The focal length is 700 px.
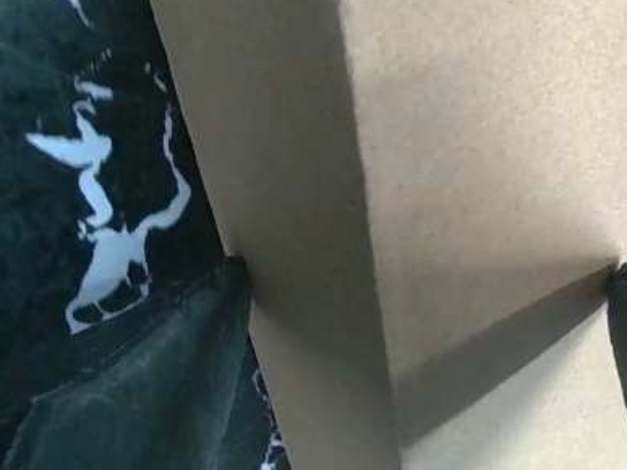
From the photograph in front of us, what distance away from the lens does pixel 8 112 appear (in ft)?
0.392

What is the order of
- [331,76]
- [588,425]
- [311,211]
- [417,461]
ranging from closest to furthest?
1. [331,76]
2. [311,211]
3. [417,461]
4. [588,425]

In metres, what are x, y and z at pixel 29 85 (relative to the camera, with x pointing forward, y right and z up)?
(0.119, -0.044, 0.024)

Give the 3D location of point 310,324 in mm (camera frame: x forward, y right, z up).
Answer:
(132, 0, -16)

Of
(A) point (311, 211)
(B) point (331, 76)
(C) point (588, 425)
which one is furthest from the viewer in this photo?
(C) point (588, 425)

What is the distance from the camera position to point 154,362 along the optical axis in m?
0.107

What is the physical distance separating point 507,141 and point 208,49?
4.8cm

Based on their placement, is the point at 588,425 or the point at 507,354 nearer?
the point at 507,354

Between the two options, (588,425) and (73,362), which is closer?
(73,362)

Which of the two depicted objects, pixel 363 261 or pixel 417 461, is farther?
pixel 417 461

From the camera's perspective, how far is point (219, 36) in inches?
4.12

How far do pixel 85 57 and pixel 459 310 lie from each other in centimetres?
7.4

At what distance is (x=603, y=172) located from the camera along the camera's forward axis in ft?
0.389

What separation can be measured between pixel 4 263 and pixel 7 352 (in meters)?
0.019

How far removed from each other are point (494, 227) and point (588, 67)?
2.9 centimetres

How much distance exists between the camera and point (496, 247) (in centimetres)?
11.2

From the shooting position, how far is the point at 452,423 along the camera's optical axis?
0.130 metres

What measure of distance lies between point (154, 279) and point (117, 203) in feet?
0.066

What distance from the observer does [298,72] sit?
8.9cm

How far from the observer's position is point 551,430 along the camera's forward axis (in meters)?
0.157

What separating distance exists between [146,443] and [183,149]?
0.190ft

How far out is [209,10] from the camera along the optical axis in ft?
0.339

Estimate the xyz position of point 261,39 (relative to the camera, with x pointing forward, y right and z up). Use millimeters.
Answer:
(94, -7, 26)
